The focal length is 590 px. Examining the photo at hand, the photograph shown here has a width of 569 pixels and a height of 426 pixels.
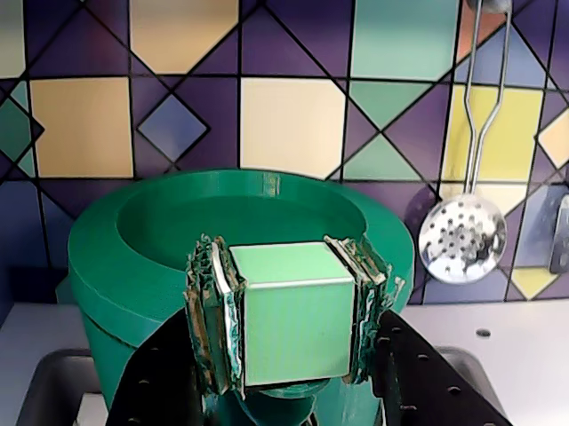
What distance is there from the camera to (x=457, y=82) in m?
0.31

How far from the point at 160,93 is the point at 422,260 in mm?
168

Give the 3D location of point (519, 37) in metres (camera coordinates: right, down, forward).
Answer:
(0.115, -0.093, 0.306)

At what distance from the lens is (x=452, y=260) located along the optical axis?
32.7 cm

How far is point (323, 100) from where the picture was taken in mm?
303

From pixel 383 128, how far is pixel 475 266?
0.312 ft

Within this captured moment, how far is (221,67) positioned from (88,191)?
9.7cm

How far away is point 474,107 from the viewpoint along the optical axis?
317 mm

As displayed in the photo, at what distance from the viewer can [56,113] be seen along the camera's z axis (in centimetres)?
29.0

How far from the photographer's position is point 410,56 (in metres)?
0.30

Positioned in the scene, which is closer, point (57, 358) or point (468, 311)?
point (57, 358)

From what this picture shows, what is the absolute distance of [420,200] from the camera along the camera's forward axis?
33.2cm

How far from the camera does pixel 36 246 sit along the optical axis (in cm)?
31.4

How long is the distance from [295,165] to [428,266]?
94 mm

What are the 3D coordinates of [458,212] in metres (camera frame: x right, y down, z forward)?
(0.084, 0.001, 0.320)

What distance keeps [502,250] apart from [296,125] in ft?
0.45

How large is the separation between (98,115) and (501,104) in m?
0.22

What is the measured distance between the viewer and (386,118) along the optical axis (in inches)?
12.27

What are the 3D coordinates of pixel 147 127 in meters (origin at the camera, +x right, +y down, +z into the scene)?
(-0.082, -0.043, 0.297)
